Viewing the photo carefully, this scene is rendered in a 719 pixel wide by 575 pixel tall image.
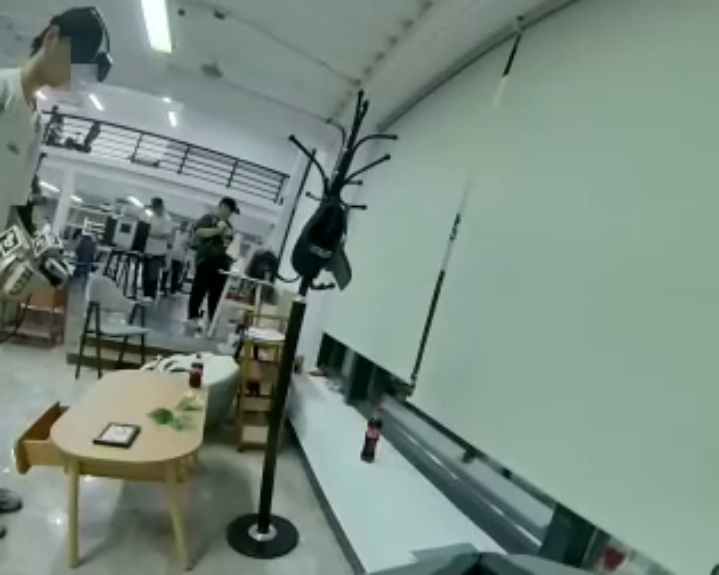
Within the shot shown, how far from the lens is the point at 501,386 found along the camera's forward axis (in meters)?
0.907

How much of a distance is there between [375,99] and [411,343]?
2190 millimetres

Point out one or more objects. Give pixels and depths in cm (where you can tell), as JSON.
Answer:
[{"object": "coat stand", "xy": [286, 377], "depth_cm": 126.9}, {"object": "low wooden table", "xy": [126, 427]}]

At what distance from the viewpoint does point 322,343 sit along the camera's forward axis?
3.032 meters

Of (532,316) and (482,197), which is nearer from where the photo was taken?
(532,316)

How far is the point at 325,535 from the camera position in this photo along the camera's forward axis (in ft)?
4.328

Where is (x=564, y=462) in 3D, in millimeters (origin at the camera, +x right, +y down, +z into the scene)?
(461, 393, 622)

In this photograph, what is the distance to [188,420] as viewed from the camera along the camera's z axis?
1.254 metres

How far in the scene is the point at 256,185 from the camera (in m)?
5.993

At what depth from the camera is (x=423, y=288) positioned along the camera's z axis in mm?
1535

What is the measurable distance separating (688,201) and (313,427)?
191.7 cm

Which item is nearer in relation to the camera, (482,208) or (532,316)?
(532,316)

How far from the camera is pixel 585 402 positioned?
2.072ft

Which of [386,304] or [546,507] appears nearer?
[546,507]

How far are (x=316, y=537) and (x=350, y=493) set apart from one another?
1.122ft

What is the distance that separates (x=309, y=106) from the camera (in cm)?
368.9

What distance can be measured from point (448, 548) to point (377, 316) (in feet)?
4.251

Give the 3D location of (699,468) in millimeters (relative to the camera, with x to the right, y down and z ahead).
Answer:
(584, 291, 347)
